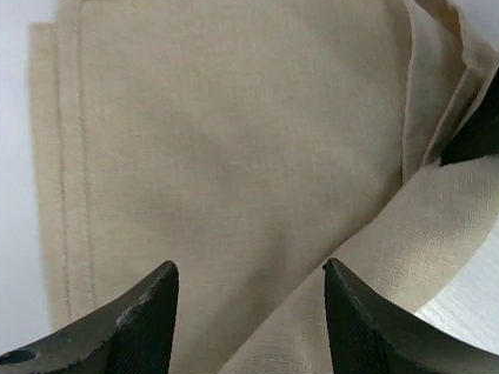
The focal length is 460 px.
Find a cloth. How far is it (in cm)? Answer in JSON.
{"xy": [241, 128], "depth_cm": 21.1}
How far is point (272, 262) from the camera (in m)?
0.203
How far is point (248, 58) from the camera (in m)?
0.217
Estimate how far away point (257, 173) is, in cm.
20.9
